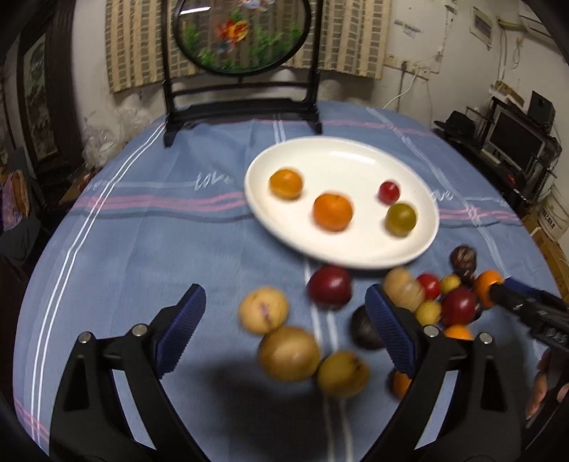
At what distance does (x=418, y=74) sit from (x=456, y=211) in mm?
1168

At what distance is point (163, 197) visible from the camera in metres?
0.269

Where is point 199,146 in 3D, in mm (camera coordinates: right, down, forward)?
(-161, -149, 373)

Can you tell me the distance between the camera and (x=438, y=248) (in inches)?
9.08

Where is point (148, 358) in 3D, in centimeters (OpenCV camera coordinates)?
(-4.8, 4.7, 5.5)

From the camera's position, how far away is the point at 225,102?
0.438 metres

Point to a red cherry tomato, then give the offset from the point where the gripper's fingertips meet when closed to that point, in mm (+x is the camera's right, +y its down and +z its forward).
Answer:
[388,192], offset (136, -78, 130)

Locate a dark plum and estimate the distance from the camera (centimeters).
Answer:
[366,328], 14.7 centimeters

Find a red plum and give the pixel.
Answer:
(330, 286)

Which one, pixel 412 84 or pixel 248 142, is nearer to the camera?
pixel 248 142

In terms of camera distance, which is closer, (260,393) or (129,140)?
(260,393)

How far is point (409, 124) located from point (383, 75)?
64.6 cm

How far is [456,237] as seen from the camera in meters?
0.242

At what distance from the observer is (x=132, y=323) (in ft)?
0.492

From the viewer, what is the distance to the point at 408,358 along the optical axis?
0.195 feet

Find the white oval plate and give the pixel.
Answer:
[309, 245]

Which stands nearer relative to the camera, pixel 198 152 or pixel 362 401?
pixel 362 401

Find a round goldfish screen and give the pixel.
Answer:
(242, 36)

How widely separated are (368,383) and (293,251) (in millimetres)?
147

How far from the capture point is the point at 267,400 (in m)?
0.122

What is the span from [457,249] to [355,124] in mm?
403

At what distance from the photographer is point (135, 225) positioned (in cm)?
22.8
